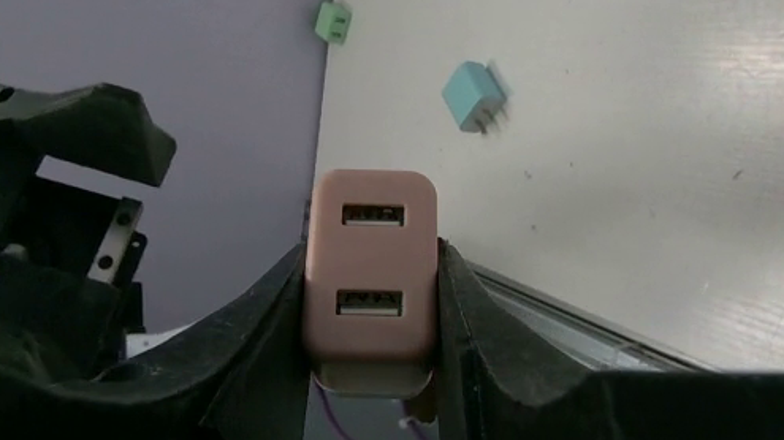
<question>For my lab report, what is the width of the plug at 369,328? Tell me briefly.</question>
<answer>Probably around 1.0 in.</answer>
<question>In three-dimensional space, how far apart are the green socket block at 333,16 and the plug at 369,328? Tell me briefly.</question>
<answer>26.4 in</answer>
<question>Before I go further, how long is the plug at 369,328? Tell me briefly.</question>
<answer>1.8 in.</answer>
<question>What's the depth of the plug at 369,328 in this frame? Tell me briefly.</question>
<answer>Around 4.5 in.</answer>
